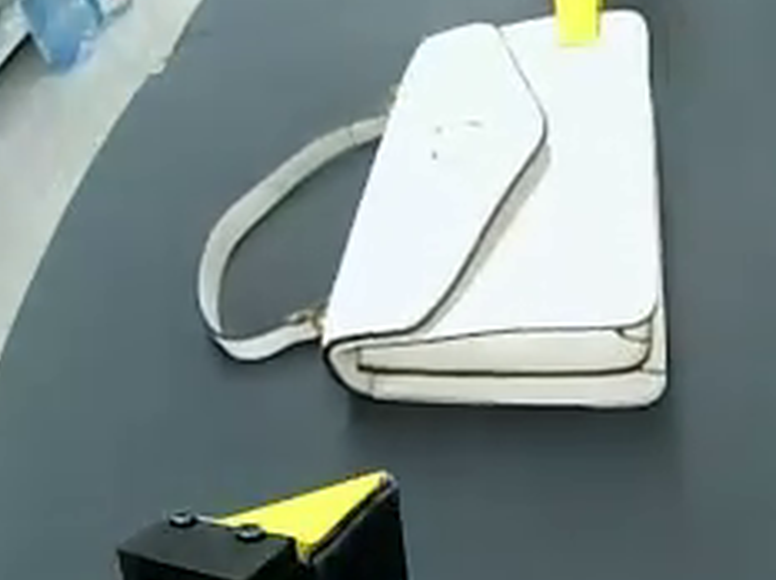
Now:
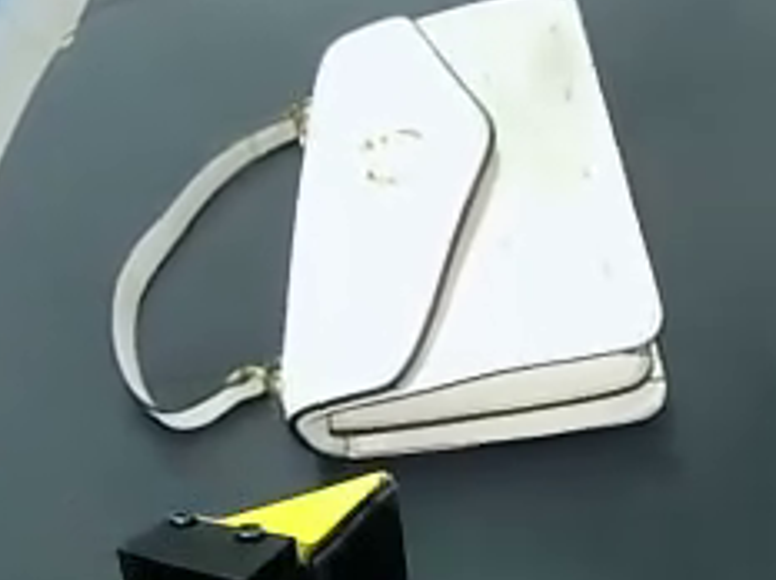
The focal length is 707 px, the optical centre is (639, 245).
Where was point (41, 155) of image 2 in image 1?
[136, 151]
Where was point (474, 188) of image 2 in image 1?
[520, 174]
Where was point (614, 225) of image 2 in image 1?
[642, 211]
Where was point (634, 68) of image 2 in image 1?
[690, 92]
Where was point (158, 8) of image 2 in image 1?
[254, 30]
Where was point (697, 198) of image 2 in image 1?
[738, 208]
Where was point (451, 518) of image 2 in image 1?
[472, 480]
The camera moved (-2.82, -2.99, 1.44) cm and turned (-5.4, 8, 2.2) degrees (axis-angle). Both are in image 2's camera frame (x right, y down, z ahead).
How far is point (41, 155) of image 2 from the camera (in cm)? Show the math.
In image 1: (136, 151)
Lens distortion: too large to triangulate
Depth by eye ≈ 34.2 cm
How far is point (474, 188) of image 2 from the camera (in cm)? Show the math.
In image 1: (520, 174)
Lens distortion: small
Without the rotation = (520, 174) rotated by (5.4, -8, -2.2) degrees = (409, 109)
Shift in y = 109 − 188 = -79 px
Pixels from centre = 109 − 245 = -136 px
Depth = (focal length × move down − pixels from centre × move ahead) / shift = (707 × (-2.99) − (-136) × 1.44) / (-79) = (-2113.93 − (-195.84)) / (-79) = -1918.09 / (-79) = 24.3 cm
